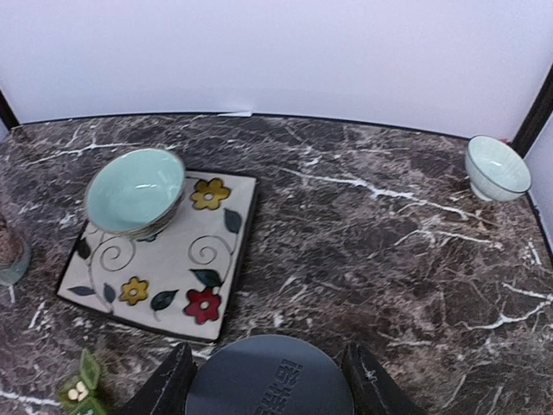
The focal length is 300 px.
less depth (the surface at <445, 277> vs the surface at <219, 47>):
surface at <445, 277>
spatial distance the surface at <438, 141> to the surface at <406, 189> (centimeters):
14.6
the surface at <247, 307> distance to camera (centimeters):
28.4
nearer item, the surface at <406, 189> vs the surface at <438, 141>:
surface at <406, 189>
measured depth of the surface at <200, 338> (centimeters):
24.8
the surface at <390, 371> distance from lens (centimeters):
23.6
